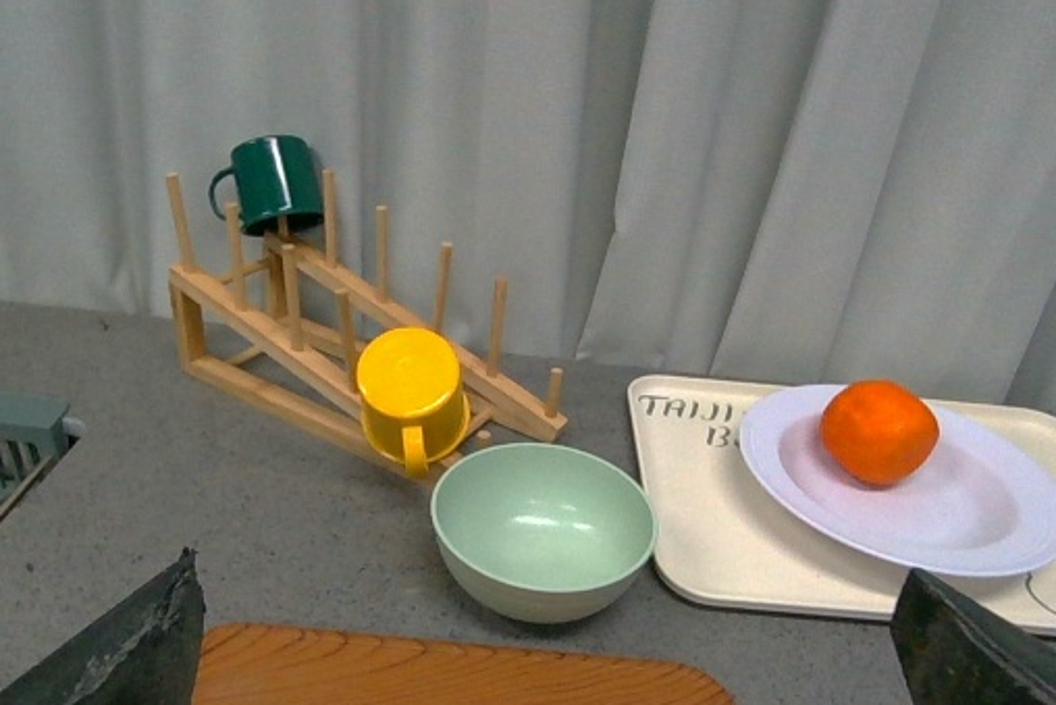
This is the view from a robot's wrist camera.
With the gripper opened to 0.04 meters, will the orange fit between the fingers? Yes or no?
No
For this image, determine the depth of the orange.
About 0.594 meters from the camera.
